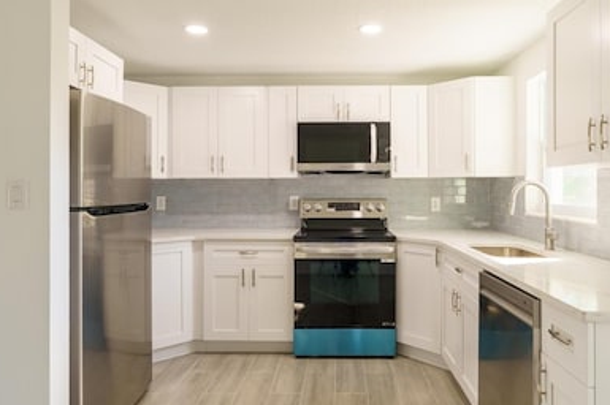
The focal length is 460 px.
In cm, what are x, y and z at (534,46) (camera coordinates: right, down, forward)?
(154, -105, 295)

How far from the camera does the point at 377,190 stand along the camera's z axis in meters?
4.00

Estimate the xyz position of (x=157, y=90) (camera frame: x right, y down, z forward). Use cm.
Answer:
(-117, -90, 373)

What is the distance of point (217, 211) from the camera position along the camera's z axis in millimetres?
4120

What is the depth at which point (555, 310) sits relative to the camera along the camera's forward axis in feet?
4.93

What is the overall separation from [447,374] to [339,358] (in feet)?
2.53

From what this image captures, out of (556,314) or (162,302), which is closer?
(556,314)

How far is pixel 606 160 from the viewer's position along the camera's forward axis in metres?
1.64

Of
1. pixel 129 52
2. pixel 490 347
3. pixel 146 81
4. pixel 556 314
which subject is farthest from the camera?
pixel 146 81

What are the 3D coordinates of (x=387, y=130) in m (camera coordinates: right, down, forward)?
(0.67, -0.58, 3.62)

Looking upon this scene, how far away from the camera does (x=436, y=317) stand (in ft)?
10.5

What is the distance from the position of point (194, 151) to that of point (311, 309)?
62.4 inches

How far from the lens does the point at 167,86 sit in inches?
158

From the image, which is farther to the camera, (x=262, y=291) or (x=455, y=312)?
(x=262, y=291)

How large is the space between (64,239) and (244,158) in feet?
6.12

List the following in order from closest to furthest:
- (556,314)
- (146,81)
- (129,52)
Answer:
(556,314) → (129,52) → (146,81)

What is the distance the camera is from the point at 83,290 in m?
2.16

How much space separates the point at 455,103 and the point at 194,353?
9.12 feet

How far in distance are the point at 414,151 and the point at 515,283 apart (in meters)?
2.06

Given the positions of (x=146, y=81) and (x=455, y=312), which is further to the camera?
(x=146, y=81)

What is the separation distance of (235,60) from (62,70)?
1.65 metres

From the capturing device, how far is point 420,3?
2.34 meters

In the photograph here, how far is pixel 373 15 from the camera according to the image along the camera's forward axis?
2.52 metres
